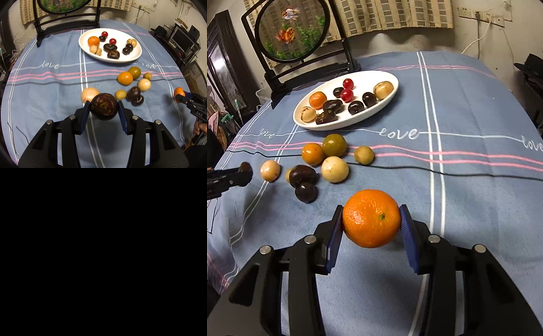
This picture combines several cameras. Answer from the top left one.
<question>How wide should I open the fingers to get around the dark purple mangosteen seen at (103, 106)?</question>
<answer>The real-world width of the dark purple mangosteen seen at (103, 106) is close to 0.040 m.</answer>
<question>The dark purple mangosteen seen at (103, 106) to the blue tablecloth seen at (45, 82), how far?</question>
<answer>The dark purple mangosteen seen at (103, 106) and the blue tablecloth seen at (45, 82) sit about 0.190 m from each other.</answer>
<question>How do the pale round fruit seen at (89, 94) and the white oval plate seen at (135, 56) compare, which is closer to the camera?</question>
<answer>Of the pale round fruit seen at (89, 94) and the white oval plate seen at (135, 56), the one in front from the camera's view is the pale round fruit.</answer>
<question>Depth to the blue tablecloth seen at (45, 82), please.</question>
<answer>From where the picture was taken, the blue tablecloth seen at (45, 82) is about 0.187 m away.</answer>
